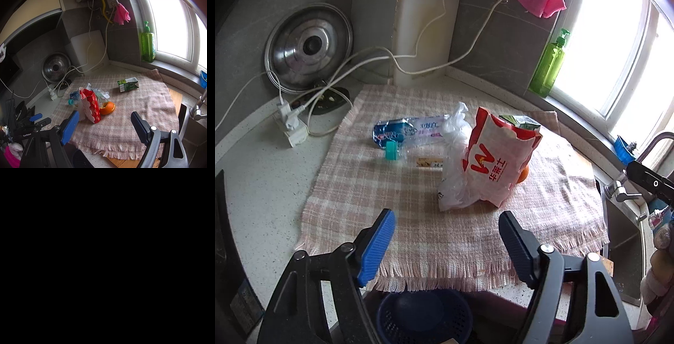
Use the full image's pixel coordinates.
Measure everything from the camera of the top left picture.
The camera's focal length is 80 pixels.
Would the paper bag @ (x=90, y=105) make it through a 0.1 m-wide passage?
yes
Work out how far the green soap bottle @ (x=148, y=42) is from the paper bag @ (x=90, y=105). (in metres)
Estimated: 0.511 m.
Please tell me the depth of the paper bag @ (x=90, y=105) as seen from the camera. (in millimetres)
Approximately 263 mm.
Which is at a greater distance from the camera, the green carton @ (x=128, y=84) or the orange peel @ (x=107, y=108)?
The green carton, it's more distant.
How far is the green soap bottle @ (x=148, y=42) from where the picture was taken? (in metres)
Looks like 0.398 m.
